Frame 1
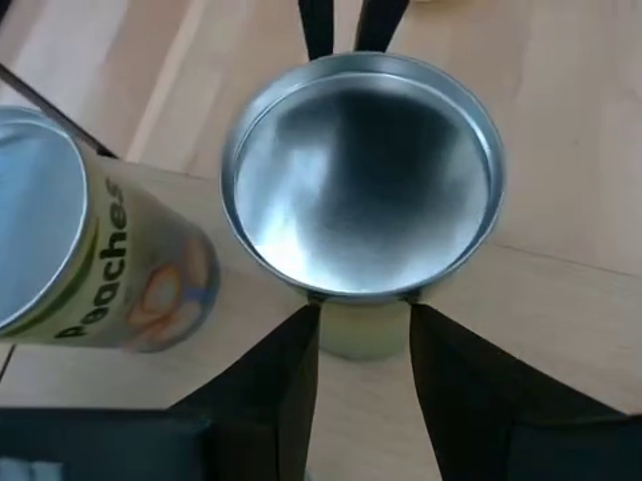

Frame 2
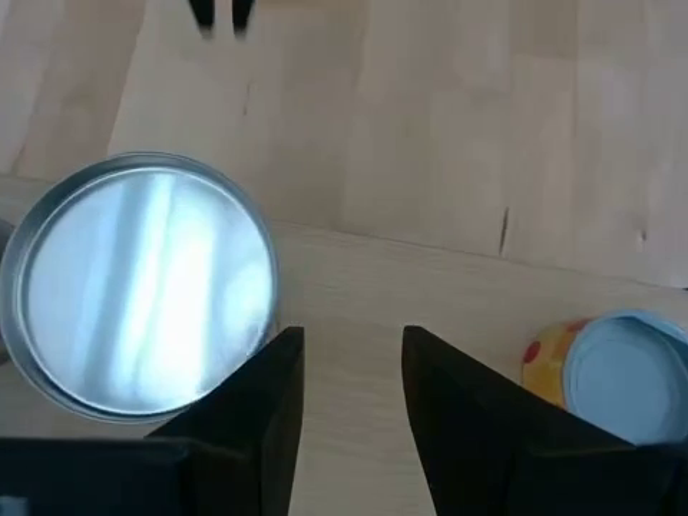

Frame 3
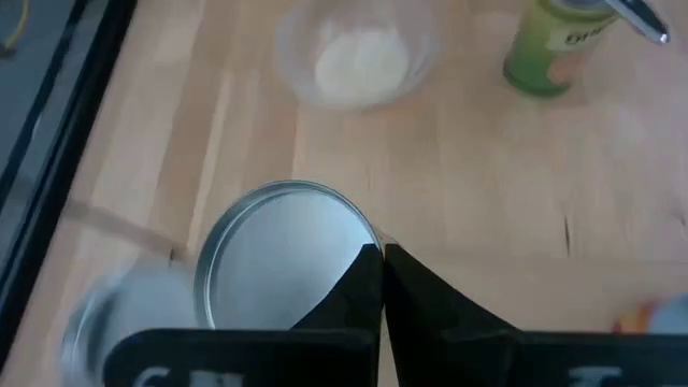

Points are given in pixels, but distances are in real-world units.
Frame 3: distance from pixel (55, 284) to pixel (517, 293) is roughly 0.402 meters
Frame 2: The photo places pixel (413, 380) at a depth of 0.096 meters.
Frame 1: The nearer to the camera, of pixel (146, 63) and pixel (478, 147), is pixel (478, 147).
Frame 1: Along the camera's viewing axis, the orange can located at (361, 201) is 0.109 meters out.
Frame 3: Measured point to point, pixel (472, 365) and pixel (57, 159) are 0.461 meters apart.
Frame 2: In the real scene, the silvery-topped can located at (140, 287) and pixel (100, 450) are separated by 0.086 meters, point to point.
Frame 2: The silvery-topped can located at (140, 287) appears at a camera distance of 0.113 meters.
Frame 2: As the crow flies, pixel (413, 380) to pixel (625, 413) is 0.147 meters.
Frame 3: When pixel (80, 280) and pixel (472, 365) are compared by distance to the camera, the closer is pixel (472, 365).
